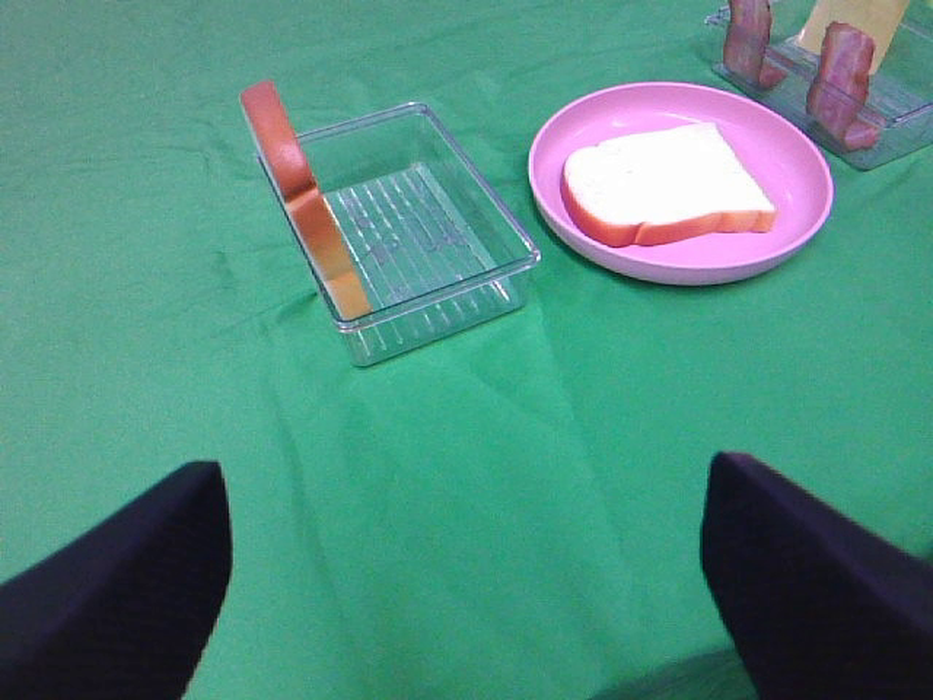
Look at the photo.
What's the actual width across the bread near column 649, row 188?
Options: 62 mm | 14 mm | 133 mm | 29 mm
133 mm
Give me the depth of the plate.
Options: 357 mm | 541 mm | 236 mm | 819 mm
541 mm
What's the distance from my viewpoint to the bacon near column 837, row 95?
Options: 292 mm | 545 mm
545 mm
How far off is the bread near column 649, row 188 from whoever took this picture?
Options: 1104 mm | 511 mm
511 mm
